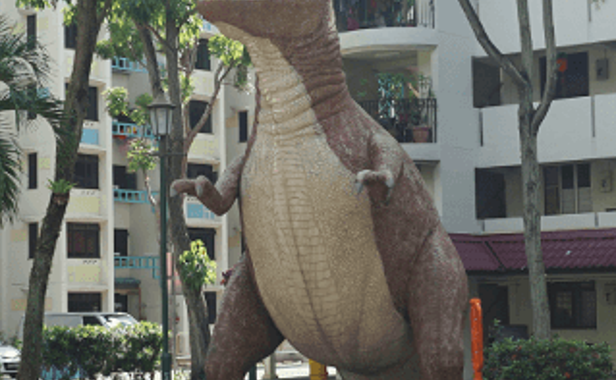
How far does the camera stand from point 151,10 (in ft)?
65.5

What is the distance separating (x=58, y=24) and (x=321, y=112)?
31.2 meters

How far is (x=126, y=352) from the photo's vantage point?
2186 cm

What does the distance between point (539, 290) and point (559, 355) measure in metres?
2.82

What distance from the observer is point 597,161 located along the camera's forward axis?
25.8 meters

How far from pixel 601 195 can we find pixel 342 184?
19001 millimetres

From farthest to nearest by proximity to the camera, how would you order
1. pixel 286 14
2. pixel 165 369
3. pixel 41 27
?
pixel 41 27, pixel 165 369, pixel 286 14

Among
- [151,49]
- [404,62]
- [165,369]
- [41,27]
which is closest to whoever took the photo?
[165,369]

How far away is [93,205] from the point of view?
128 feet

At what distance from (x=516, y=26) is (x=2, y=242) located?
20139 millimetres

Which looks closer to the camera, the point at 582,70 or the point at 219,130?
the point at 582,70

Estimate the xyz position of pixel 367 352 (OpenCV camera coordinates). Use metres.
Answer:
(0.44, 1.19, 8.30)

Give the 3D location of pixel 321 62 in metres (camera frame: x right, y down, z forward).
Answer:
(0.10, -0.90, 8.11)

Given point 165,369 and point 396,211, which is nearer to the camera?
point 396,211

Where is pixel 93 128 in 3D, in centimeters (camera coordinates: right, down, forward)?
(-729, -209, 3932)

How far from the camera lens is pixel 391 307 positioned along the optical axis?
8196 mm

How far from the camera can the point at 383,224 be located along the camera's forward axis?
26.5ft

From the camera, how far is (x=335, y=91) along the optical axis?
26.9ft

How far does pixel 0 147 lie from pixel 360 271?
29.7ft

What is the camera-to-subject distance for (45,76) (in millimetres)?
17445

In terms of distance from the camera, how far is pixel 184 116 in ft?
83.5

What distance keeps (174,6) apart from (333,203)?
44.1 feet

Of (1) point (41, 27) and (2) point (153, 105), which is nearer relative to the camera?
(2) point (153, 105)
